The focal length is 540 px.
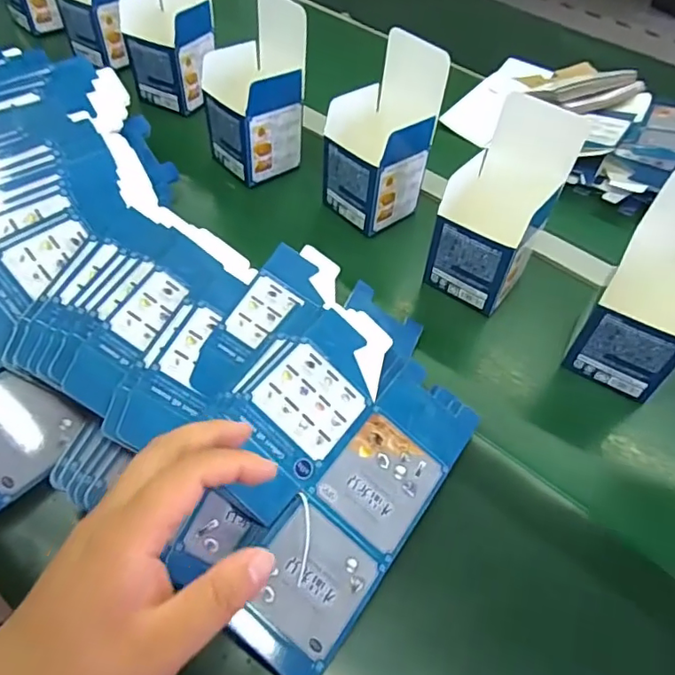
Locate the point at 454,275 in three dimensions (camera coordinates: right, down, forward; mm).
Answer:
(119, -63, 540)

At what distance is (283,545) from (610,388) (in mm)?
338

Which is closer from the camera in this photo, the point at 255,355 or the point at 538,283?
the point at 255,355

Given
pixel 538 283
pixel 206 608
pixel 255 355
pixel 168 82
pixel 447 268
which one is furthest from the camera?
pixel 168 82

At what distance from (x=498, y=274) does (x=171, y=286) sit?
296 mm

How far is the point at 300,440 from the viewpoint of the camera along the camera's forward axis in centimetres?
39.9

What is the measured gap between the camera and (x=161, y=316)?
0.43 metres

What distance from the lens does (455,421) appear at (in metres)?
0.44

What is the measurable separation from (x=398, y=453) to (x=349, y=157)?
32.0 cm

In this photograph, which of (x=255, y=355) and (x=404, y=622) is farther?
(x=255, y=355)

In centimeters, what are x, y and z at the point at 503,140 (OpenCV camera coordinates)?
(15.8, -18.7, 50.1)

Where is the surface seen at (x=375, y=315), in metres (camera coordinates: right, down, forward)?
(0.036, -0.021, 0.504)

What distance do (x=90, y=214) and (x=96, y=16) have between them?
0.46 metres

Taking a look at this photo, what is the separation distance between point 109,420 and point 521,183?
41.4 cm

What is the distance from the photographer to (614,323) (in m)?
0.45

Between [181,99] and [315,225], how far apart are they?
27.8 cm

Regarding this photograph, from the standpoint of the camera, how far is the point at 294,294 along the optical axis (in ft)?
1.55

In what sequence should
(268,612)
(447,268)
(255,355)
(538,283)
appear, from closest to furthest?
(268,612) < (255,355) < (447,268) < (538,283)

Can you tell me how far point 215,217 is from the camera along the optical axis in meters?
0.65

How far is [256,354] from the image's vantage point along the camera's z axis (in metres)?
0.43

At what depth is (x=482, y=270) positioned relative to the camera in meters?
0.51

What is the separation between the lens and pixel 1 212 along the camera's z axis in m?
0.44

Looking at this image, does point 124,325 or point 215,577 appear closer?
point 215,577
